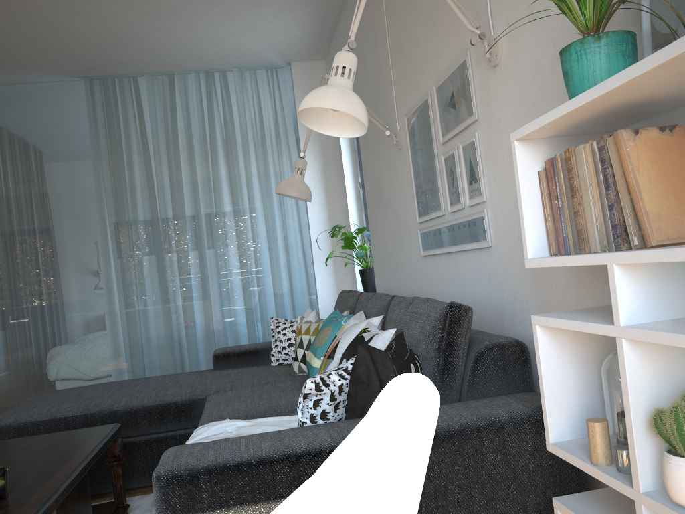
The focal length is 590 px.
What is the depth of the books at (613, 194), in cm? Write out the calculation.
Opposite edges: (597, 139), (624, 250)
True size ≈ 20.3 cm
Size in the image = √((624 − 597)² + (250 − 139)²) = 114 px
Distance from the camera = focal length × true size ÷ size in the image = 590 × 20.3 ÷ 114 = 105.1 cm
